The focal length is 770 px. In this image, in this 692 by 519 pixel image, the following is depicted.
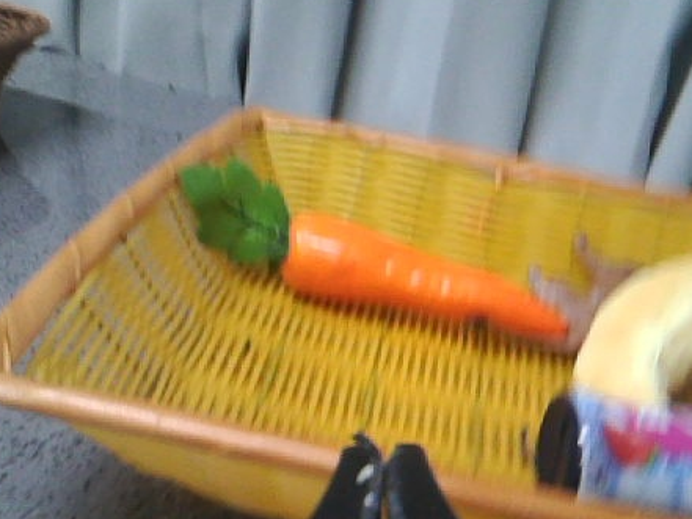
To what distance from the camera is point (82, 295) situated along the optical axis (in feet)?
0.876

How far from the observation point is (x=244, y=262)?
0.381m

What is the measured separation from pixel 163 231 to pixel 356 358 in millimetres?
100

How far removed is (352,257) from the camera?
0.361 m

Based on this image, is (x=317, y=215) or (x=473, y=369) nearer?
(x=473, y=369)

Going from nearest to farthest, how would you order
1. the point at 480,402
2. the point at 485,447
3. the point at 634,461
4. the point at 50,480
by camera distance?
1. the point at 634,461
2. the point at 50,480
3. the point at 485,447
4. the point at 480,402

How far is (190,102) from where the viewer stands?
25.28 inches

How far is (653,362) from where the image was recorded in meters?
0.308

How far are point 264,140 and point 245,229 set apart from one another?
0.286 feet

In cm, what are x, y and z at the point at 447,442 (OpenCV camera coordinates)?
(4.0, 7.3, 30.0)

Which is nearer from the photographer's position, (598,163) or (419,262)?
(419,262)

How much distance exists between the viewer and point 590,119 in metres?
0.613

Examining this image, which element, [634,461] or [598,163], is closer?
[634,461]

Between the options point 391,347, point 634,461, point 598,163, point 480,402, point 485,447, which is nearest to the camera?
point 634,461

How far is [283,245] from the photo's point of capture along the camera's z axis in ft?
1.236

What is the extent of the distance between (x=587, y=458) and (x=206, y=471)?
0.389ft

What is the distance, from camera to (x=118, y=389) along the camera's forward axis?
0.268 metres

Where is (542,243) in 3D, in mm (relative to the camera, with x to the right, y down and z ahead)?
(109, -9, 424)

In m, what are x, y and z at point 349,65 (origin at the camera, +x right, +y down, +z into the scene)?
(0.003, -0.162, 0.649)

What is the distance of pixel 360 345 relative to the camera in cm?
35.0

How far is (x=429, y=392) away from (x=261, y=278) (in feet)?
0.358

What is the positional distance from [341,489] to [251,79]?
590 millimetres

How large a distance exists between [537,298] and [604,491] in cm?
13.5
